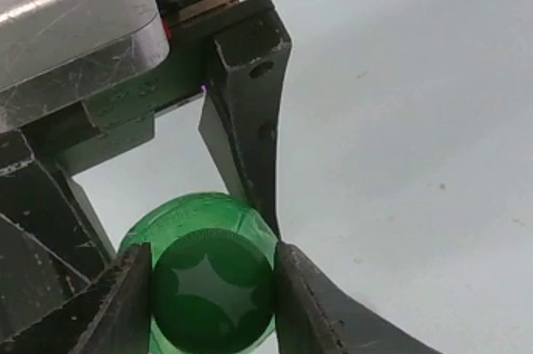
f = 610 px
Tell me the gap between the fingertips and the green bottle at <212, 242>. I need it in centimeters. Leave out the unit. 1.3
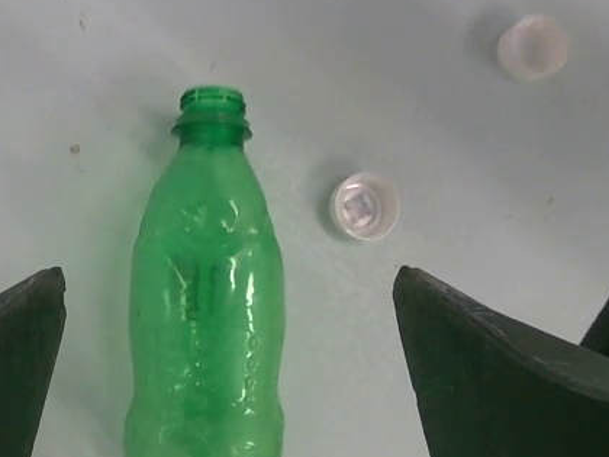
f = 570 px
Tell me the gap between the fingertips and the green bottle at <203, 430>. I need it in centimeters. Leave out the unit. 7.4
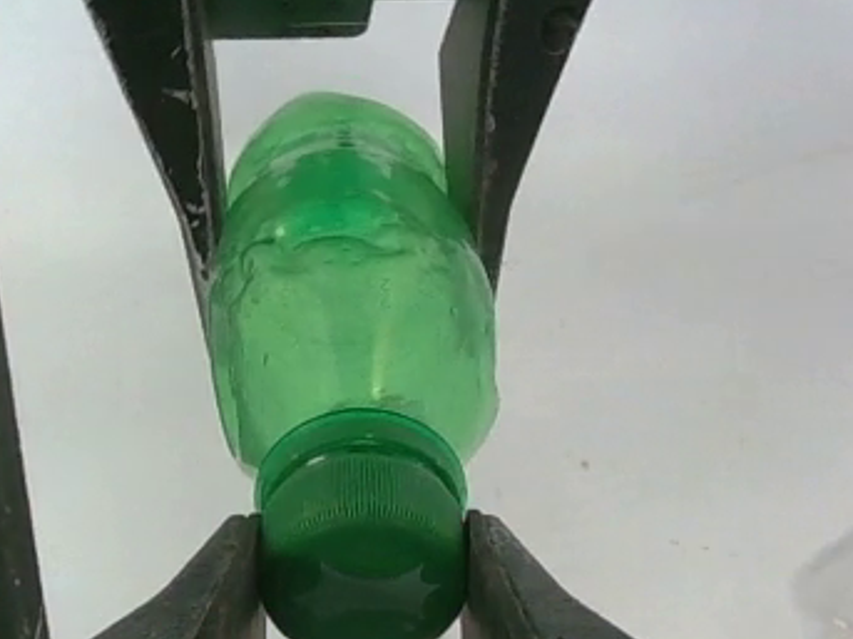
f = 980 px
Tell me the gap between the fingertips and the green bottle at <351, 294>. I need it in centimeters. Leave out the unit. 4.3
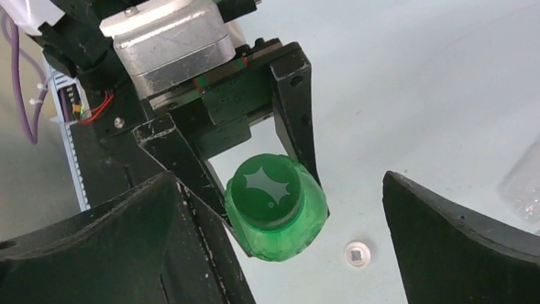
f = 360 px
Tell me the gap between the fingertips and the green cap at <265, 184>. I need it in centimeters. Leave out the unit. 0.6
